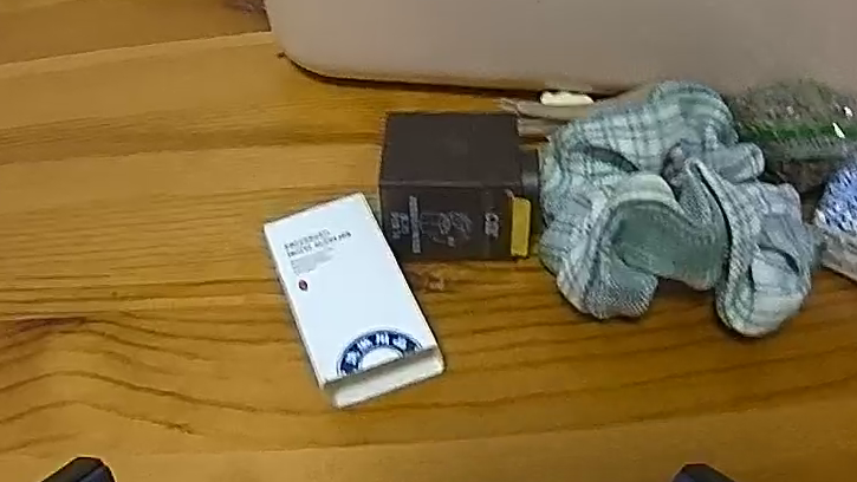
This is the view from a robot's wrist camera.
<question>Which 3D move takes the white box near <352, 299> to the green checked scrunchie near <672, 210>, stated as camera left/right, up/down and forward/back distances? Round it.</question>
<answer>3 inches right, 1 inch up and 1 inch back</answer>
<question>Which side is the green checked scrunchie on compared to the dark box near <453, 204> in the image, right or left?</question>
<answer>Right</answer>
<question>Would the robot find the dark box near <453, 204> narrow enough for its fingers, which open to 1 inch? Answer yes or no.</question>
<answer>No</answer>
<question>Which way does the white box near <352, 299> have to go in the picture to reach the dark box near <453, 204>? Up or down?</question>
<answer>Up</answer>
